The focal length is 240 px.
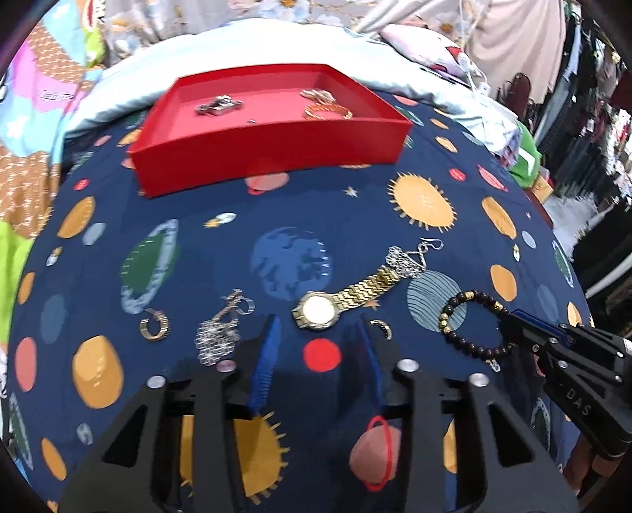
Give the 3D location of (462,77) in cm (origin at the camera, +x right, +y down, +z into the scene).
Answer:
(66.0, -80.8, 71.6)

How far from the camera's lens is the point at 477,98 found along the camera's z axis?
497 mm

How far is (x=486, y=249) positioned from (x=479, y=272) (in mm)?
33

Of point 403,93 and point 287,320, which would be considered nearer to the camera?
point 287,320

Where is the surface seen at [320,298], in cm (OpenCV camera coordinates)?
(0.2, 2.4, 13.6)

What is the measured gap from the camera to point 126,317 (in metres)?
0.12

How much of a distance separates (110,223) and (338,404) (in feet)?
0.72

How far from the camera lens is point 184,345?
115 mm

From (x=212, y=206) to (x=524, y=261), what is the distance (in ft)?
0.98

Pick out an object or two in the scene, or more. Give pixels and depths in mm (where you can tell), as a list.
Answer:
- gold bangle [328,108]
- red tray [269,148]: 173 mm
- gold watch [316,310]: 133 mm

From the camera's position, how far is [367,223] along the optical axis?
0.584 ft

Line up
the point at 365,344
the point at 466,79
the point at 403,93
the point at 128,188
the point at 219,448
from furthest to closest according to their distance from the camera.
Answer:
1. the point at 466,79
2. the point at 403,93
3. the point at 128,188
4. the point at 365,344
5. the point at 219,448

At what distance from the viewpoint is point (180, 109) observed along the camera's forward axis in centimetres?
26.6

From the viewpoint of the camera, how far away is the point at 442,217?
0.637 feet

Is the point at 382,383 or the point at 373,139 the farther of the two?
the point at 373,139

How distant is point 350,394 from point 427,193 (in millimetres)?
186

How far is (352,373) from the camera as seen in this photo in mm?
119

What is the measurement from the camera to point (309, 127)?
0.546ft
